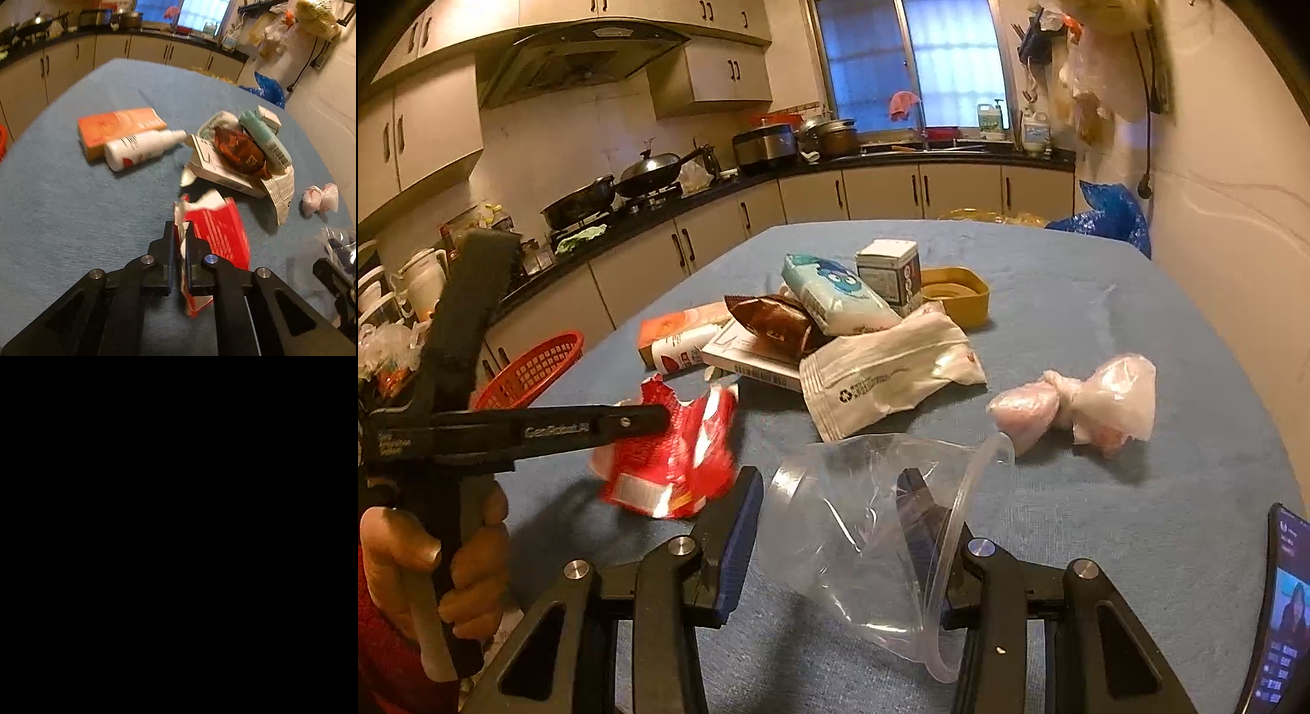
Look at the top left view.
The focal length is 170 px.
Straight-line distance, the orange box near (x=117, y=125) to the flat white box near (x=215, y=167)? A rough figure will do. roughly 0.12 metres
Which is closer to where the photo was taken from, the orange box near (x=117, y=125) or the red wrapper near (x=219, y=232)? the red wrapper
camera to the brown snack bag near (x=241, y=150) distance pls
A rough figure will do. roughly 0.15 metres
